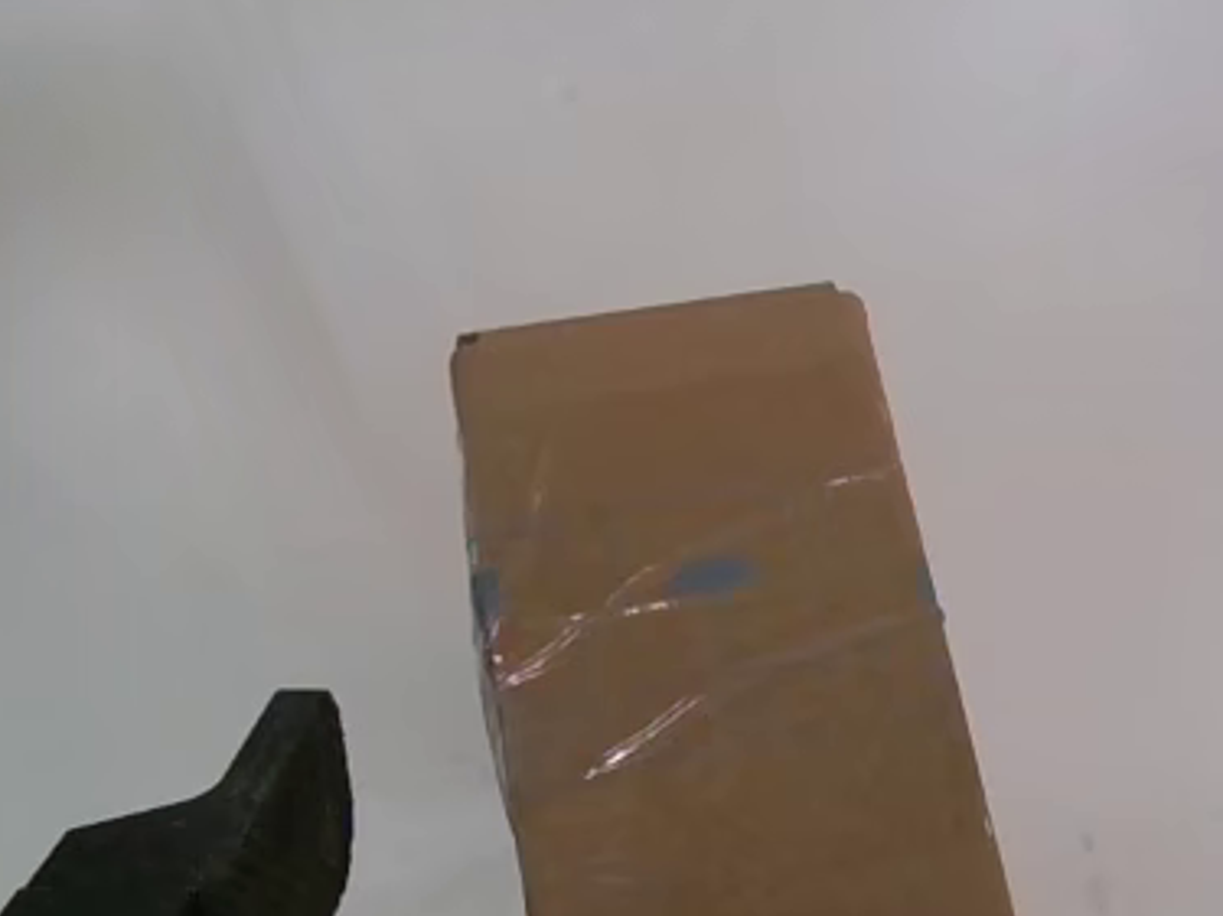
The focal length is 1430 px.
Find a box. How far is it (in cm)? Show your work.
Position in the image: (758, 810)
Edges: (523, 868), (984, 798)
Span in the image = √((984 - 523)² + (868 - 798)²) = 466 px
Real span ≈ 5.0 cm
Depth = focal length · real span / span in the image = 1430 · 5.0 / 466 = 15.3 cm
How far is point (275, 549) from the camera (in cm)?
43.0
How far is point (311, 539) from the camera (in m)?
0.43
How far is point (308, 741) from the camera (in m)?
0.14
